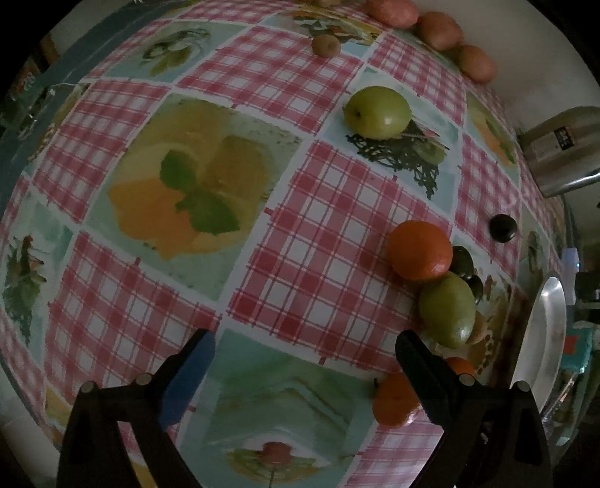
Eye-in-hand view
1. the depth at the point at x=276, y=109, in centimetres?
13.3
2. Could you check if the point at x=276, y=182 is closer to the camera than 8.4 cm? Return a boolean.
false
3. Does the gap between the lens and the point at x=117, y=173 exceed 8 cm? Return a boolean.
true
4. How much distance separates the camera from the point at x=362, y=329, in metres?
0.132
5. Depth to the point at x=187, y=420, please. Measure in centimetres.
10.1
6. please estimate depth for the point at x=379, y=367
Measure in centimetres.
13.2
